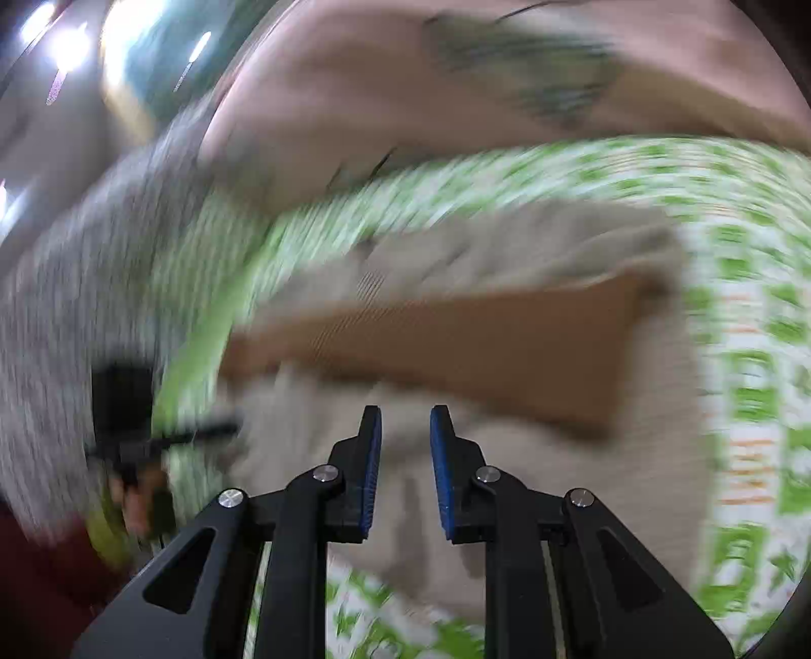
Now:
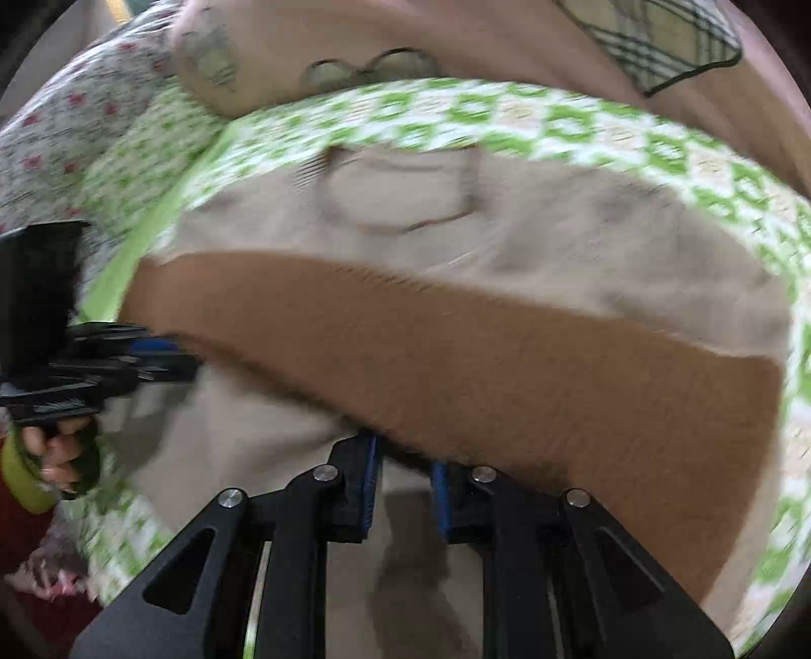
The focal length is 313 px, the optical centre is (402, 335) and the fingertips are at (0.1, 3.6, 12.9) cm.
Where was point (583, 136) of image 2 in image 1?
[531, 179]
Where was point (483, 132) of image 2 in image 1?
[467, 197]
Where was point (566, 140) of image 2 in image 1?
[520, 186]
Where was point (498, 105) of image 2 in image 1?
[474, 174]
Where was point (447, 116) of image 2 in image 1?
[443, 191]
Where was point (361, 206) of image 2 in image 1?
[396, 267]
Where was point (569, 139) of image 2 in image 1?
[522, 185]
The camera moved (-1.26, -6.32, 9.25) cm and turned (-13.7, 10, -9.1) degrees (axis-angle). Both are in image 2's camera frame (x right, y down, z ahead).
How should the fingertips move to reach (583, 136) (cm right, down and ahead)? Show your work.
Match in image 1: (531, 179)
Lens distortion: too large to triangulate
Estimated depth ≈ 16.5 cm
Right of the camera ≈ 13.2 cm
Down from the camera ≈ -14.6 cm
Offset = (right, down, depth) - fingertips = (13.2, -14.6, 16.5) - (0.1, 3.6, 12.9) = (13.1, -18.2, 3.6) cm
Is that point where the fingertips would close? no
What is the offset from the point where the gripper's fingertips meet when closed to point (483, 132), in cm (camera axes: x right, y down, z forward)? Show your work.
Match in image 1: (467, 197)
Lens distortion: too large to triangulate
Estimated depth ≈ 19.6 cm
Right of the camera ≈ 6.2 cm
Down from the camera ≈ -15.5 cm
Offset = (right, down, depth) - fingertips = (6.2, -15.5, 19.6) - (0.1, 3.6, 12.9) = (6.1, -19.1, 6.7) cm
Is that point where the fingertips would close? no
